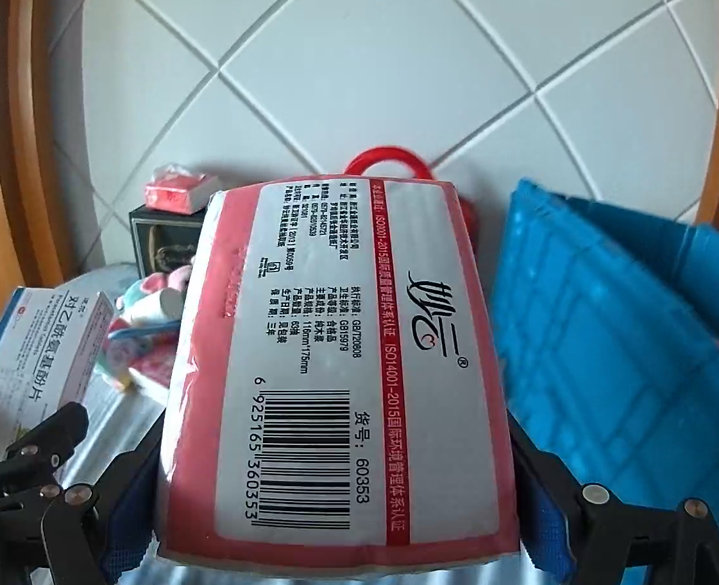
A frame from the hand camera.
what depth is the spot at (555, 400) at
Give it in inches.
Around 13.7 in.
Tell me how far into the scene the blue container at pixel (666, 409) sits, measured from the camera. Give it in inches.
I'd estimate 7.6 in.
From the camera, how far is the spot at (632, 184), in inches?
The spot at (632, 184) sits about 26.2 in away.
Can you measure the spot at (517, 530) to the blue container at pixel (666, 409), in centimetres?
Roughly 20.4 cm in a straight line.
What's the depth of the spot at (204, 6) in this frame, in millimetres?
I'd estimate 568 mm.
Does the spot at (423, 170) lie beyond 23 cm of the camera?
Yep
